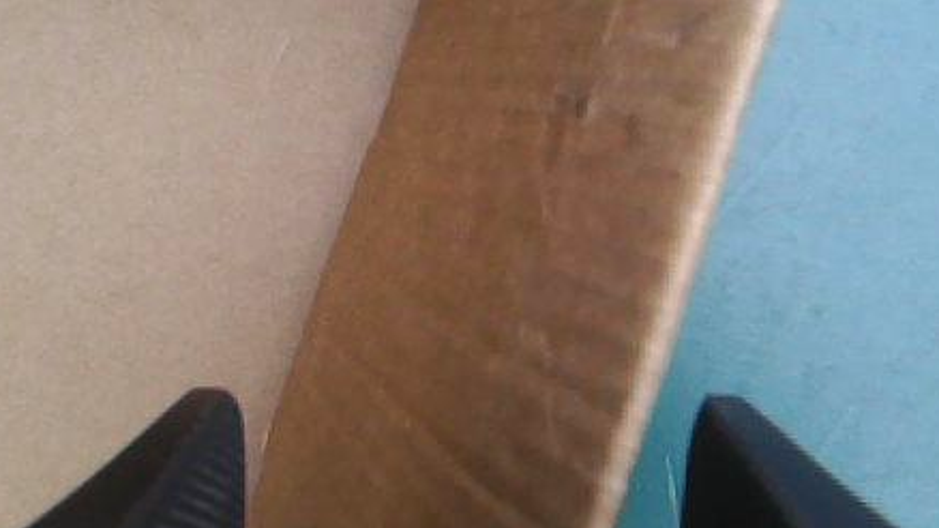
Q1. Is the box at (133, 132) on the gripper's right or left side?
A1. Left

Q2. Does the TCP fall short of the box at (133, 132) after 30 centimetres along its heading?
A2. No

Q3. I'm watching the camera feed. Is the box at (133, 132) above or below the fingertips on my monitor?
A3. Above

